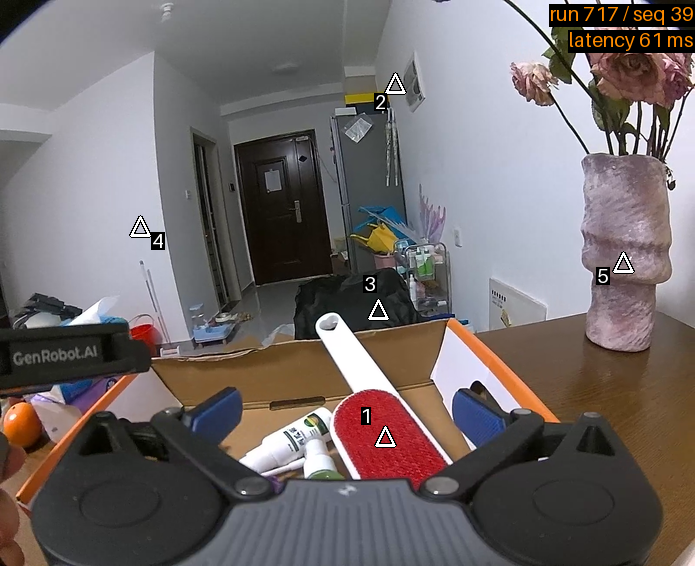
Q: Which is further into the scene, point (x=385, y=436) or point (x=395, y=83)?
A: point (x=395, y=83)
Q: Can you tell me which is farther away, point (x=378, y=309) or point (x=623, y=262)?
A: point (x=378, y=309)
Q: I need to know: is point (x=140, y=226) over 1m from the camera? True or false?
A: True
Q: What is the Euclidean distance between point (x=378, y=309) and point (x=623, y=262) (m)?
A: 1.13
